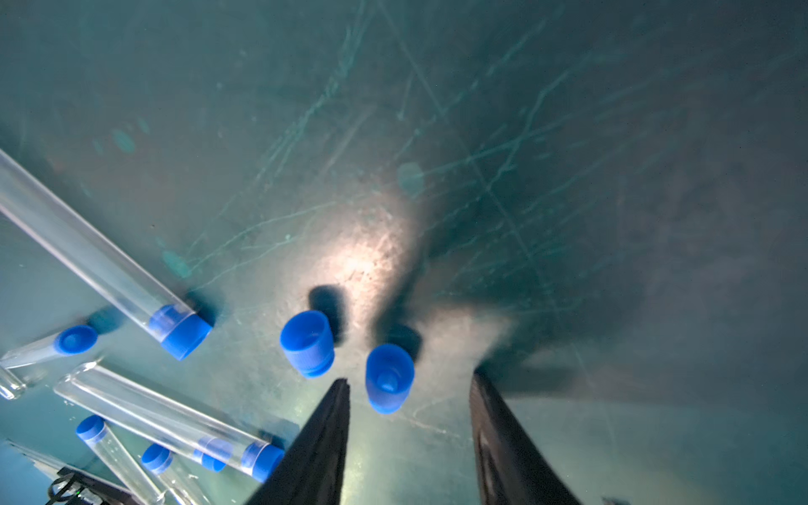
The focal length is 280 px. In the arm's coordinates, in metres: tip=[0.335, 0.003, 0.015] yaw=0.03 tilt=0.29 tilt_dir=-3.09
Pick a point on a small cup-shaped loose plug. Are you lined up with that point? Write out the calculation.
Small cup-shaped loose plug: pixel (389, 378)
Going straight down, the gripper lands at: (406, 397)
Offset right in the image ≈ -0.004 m
Offset up in the image ≈ 0.012 m
Image right, in the arm's axes = (cos(yaw), sin(yaw)) = (cos(0.03), sin(0.03)) = (1.000, 0.030)
Image up, in the arm's axes = (-sin(yaw), cos(yaw)) = (-0.030, 1.000)
Move = offset right × image right + offset up × image up = -0.004 × (1.000, 0.030) + 0.012 × (-0.030, 1.000) = (-0.004, 0.012) m
New position = tip + move = (0.335, 0.003) + (-0.004, 0.012) = (0.331, 0.015) m
Length of the move = √((-0.004)² + 0.012²) = 0.013 m
Lined up (within 0.02 m)? 0.013 < 0.02, so yes
